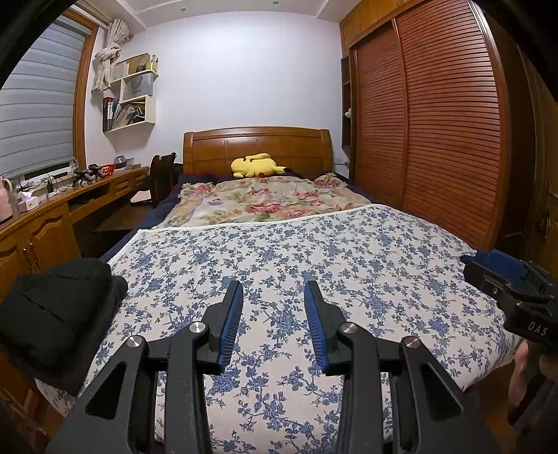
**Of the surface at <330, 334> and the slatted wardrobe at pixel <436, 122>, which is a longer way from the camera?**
the slatted wardrobe at pixel <436, 122>

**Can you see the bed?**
yes

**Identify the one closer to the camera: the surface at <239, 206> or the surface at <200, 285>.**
the surface at <200, 285>

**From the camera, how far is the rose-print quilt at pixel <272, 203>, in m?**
about 1.27 m

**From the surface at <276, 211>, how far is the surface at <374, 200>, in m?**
about 0.68 m

